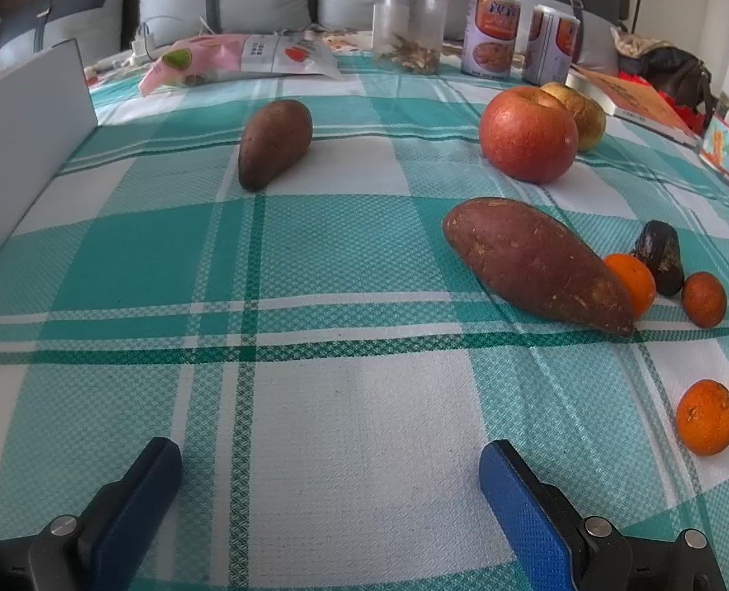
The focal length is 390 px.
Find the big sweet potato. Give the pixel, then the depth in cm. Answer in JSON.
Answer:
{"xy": [538, 262], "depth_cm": 13.9}

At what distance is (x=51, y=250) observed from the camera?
16.9 centimetres

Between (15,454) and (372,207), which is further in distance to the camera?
(372,207)

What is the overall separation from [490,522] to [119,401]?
0.130m

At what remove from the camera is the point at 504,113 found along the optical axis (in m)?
0.216

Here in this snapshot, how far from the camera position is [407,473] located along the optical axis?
0.108 m

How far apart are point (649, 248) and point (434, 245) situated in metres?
0.124

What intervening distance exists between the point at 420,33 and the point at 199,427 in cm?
45.7

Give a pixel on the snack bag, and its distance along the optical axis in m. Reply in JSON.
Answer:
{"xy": [243, 59], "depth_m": 0.340}

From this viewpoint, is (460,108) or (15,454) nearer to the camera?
(15,454)

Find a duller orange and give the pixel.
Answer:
(703, 297)

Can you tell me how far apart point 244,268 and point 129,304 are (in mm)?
53

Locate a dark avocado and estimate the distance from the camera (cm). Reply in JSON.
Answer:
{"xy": [658, 255], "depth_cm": 16.9}

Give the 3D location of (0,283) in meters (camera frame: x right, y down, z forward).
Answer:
(-0.201, -0.014, 0.150)

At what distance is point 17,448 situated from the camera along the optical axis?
9.5 cm

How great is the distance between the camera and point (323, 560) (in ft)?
0.292

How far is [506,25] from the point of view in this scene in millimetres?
368

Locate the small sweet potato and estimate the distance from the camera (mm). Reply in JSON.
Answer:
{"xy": [274, 142], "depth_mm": 202}

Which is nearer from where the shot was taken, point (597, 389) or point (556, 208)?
point (597, 389)

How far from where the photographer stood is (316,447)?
11.3cm

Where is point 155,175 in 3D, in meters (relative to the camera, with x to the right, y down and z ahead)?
(-0.131, -0.081, 0.219)

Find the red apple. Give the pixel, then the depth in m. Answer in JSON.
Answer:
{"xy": [527, 132], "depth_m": 0.210}

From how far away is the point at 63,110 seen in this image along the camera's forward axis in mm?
233
